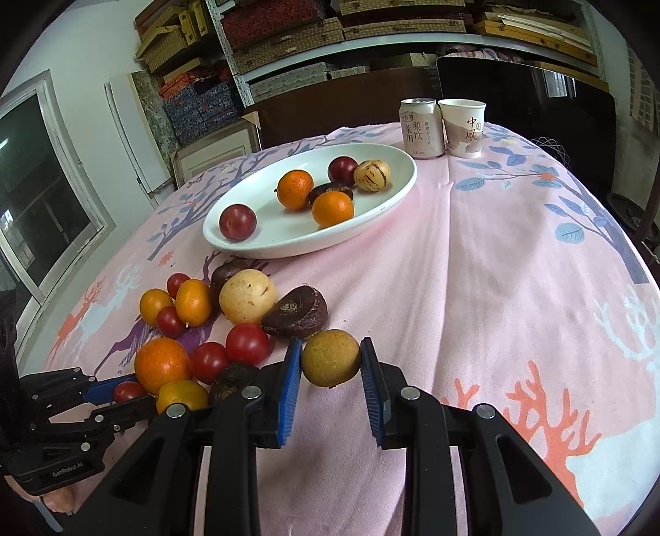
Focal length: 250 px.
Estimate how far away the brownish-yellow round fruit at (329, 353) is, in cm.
11.6
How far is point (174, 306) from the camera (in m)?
0.196
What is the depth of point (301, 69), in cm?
87.1
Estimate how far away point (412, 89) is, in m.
0.799
